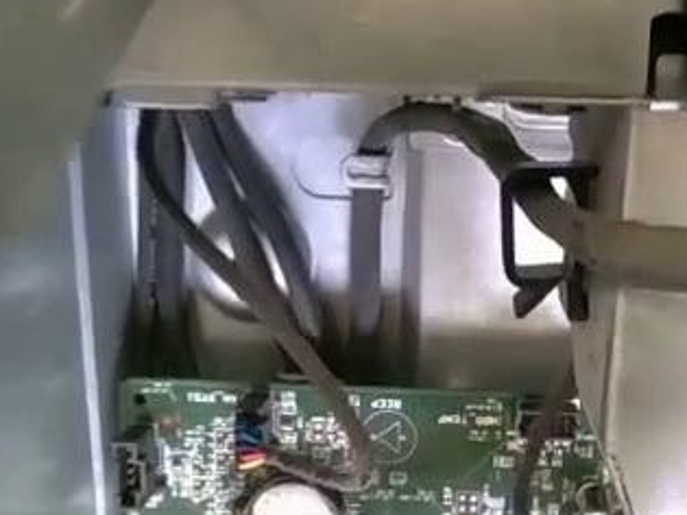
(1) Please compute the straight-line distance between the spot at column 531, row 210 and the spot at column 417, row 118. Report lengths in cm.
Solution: Approximately 6.8 cm
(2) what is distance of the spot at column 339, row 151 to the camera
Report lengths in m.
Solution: Approximately 0.196 m
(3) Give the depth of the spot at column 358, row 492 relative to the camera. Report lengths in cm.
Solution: Approximately 19.0 cm
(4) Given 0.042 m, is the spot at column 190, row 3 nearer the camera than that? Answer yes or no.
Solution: No
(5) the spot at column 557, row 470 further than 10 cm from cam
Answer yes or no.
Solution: Yes
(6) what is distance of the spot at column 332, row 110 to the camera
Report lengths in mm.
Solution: Approximately 193 mm
